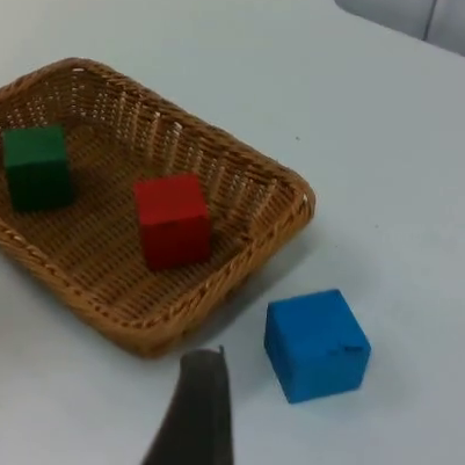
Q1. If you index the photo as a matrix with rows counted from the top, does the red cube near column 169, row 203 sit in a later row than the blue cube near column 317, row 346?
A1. no

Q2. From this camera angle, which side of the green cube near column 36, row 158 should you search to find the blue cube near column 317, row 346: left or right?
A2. right

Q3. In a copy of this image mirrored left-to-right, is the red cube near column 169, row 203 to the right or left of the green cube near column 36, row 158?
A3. left

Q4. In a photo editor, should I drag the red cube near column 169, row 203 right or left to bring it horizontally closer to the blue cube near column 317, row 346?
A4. right

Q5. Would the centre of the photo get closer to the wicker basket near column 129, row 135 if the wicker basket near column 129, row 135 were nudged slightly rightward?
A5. yes

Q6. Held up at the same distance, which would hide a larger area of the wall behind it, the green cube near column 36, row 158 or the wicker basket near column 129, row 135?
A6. the wicker basket

